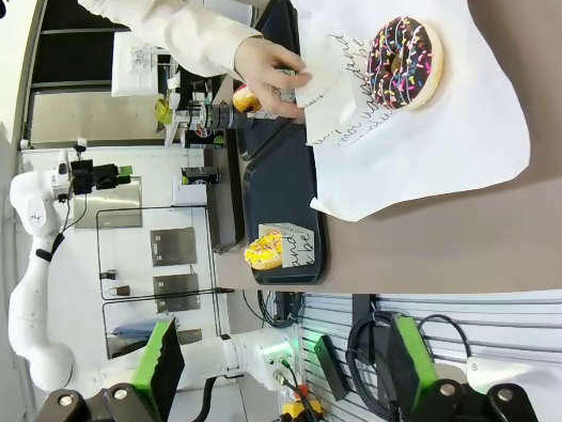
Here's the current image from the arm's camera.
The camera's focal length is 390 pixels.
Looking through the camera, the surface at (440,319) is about 0.499 m away.
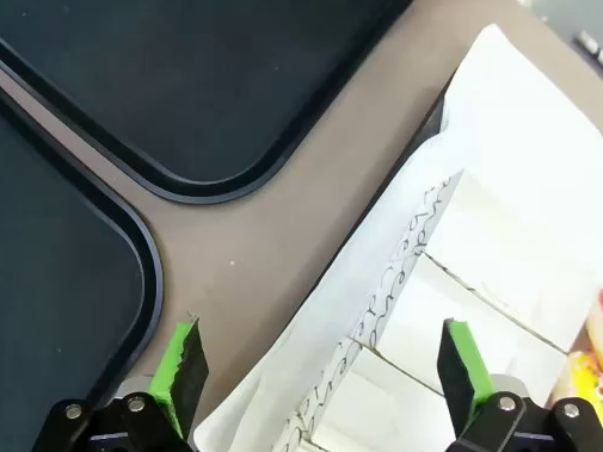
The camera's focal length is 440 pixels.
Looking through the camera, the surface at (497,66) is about 0.233 m away.
